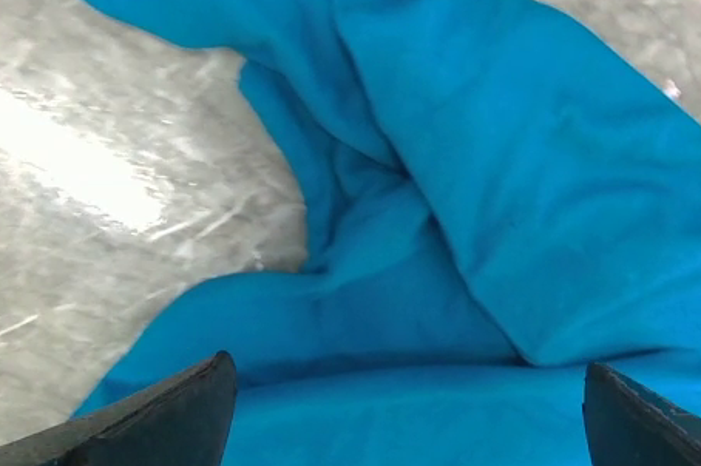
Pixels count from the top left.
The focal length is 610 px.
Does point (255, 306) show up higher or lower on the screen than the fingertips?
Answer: higher
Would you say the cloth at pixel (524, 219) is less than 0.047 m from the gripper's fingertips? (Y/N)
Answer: N
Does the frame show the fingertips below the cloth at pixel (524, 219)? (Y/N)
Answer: Y
